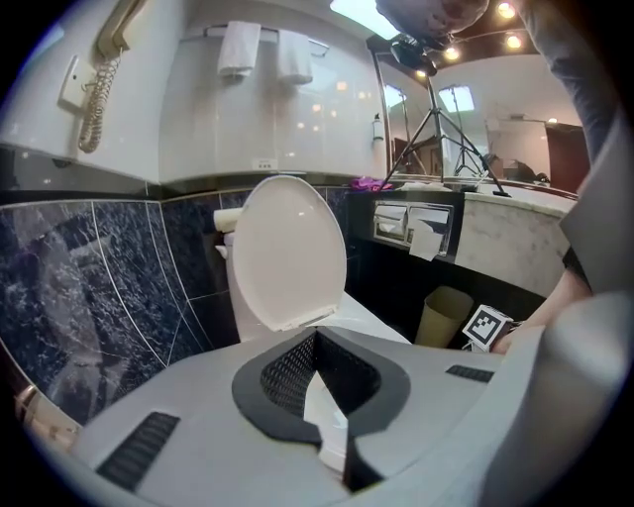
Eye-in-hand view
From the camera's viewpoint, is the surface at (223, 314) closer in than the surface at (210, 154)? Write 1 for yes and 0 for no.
0

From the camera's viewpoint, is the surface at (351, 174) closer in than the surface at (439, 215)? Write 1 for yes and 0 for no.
0

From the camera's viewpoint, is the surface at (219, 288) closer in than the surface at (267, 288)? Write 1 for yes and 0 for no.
0

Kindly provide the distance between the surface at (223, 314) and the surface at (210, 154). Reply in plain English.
About 66.6 centimeters apart.

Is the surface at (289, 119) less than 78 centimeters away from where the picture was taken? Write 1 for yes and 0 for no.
1

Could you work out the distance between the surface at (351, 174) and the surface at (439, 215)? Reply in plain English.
The distance is about 49.0 centimeters.

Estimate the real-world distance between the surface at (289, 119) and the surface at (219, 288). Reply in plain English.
Roughly 78.1 centimeters in a straight line.

